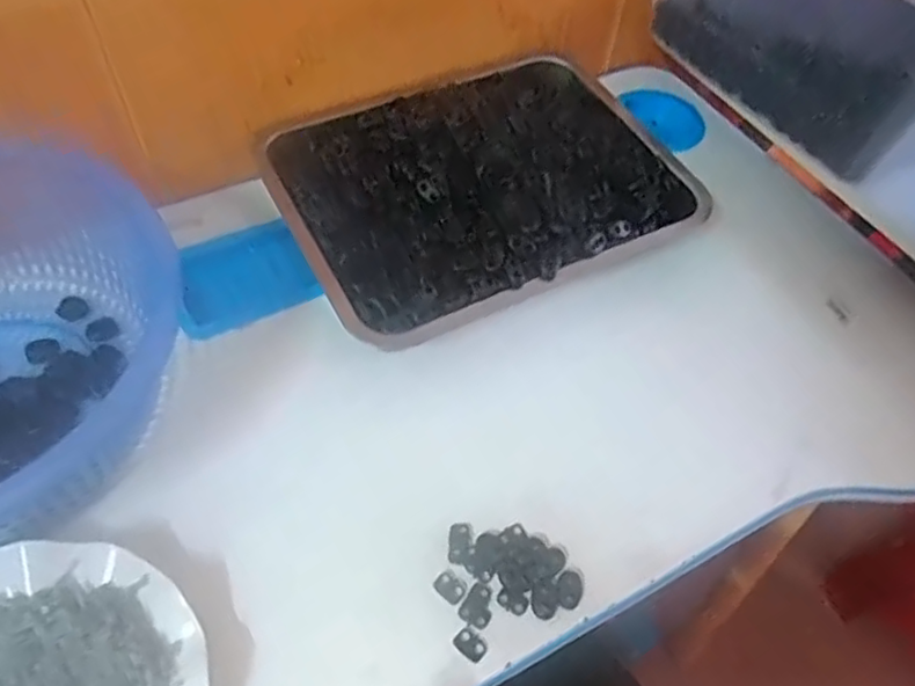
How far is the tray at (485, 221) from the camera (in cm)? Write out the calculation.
Endpoints: (306, 260), (641, 125)
True span ~ 28.4 cm
Apparent span = sqrt((641 - 306)**2 + (260 - 125)**2) = 361 px
Focal length ~ 710 px
Distance from the camera = focal length * true span / apparent span = 710 * 28.4 / 361 = 55.9 cm
